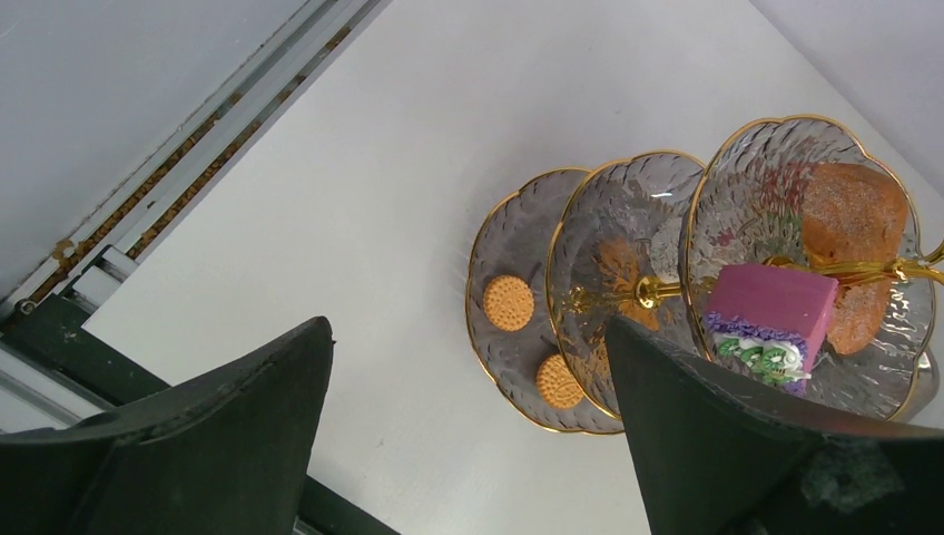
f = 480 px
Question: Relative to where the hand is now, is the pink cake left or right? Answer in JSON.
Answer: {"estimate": "right"}

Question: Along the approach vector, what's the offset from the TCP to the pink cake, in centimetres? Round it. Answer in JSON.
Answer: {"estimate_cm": 3}

